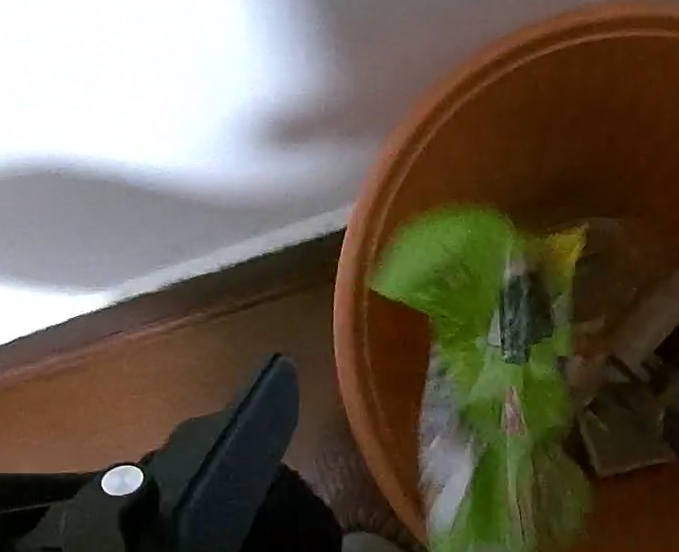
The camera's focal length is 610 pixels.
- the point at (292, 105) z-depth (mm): 238
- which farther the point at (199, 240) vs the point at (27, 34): point at (199, 240)
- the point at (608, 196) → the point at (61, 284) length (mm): 367
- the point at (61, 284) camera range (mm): 383
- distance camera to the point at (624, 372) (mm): 353
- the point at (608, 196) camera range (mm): 361
